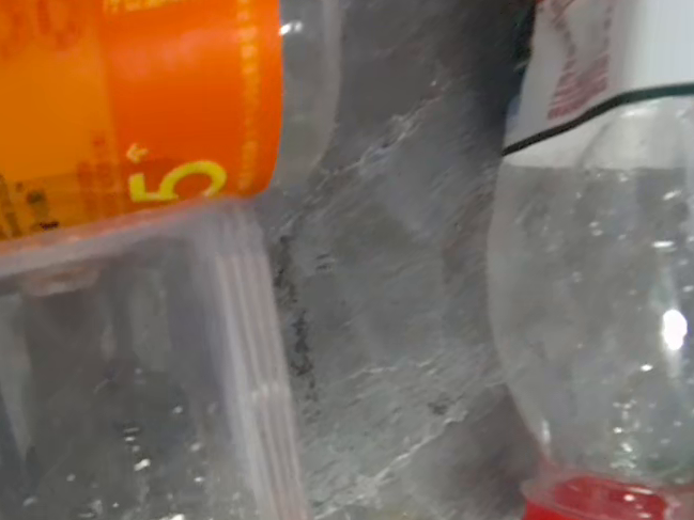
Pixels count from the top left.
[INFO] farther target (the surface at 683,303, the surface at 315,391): surface at 315,391
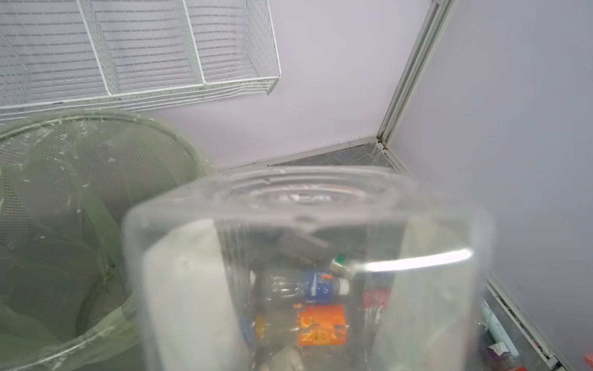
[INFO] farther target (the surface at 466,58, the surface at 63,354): surface at 466,58
